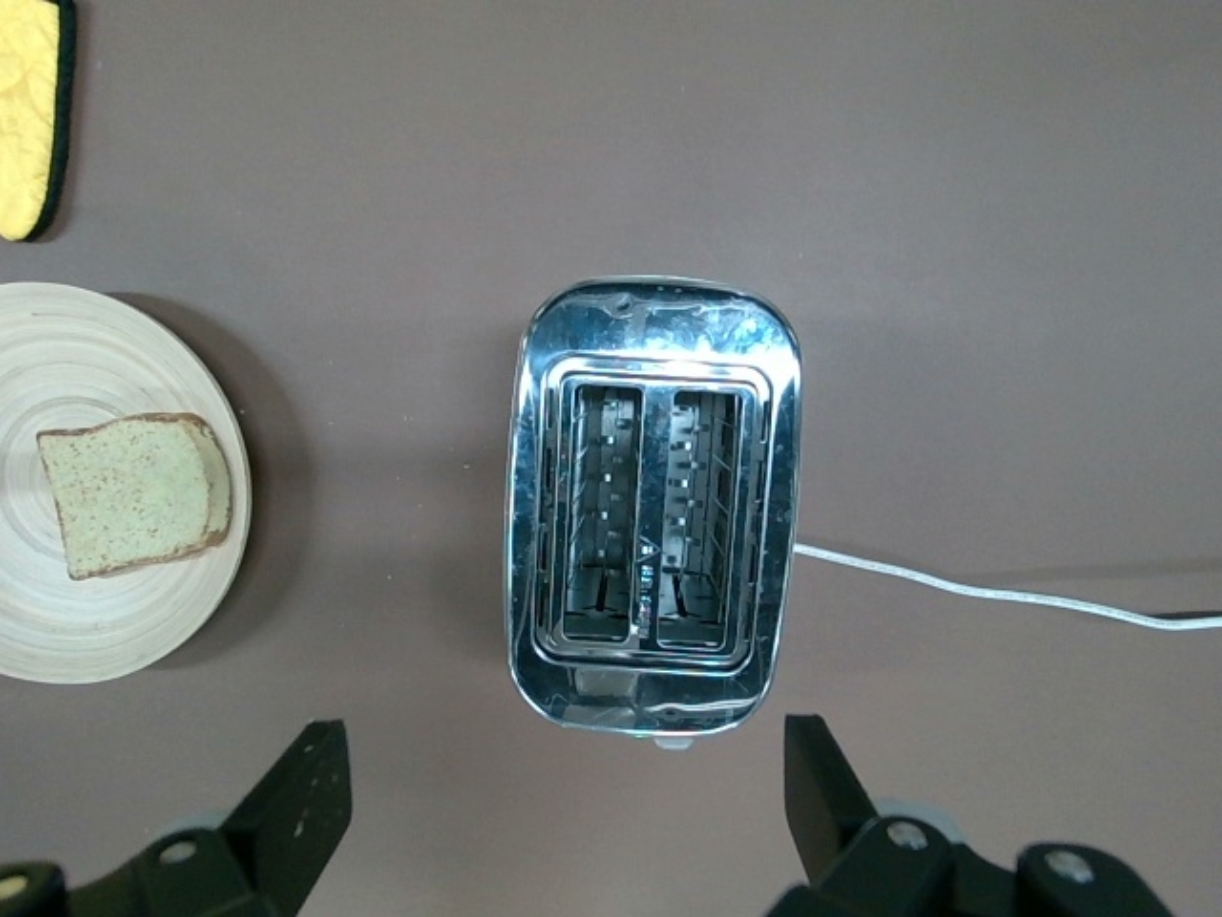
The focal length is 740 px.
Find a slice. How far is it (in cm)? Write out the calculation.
Position in the image: (142, 488)
Edges: (124, 417), (156, 562)
Size in pixels = sqrt((156 - 124)^2 + (562 - 417)^2) = 148 px
Real size: about 11.2 cm
Depth = focal length * real size / size in pixels = 740 * 11.2 / 148 = 56.0 cm
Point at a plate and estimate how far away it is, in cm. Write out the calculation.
Position in the image: (86, 362)
Edges: (125, 304), (125, 673)
Size in pixels = 673 - 304 = 369 px
Real size: about 28.0 cm
Depth = focal length * real size / size in pixels = 740 * 28.0 / 369 = 56.2 cm
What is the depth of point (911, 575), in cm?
57.2
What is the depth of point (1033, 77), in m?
0.530
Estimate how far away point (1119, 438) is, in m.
0.556
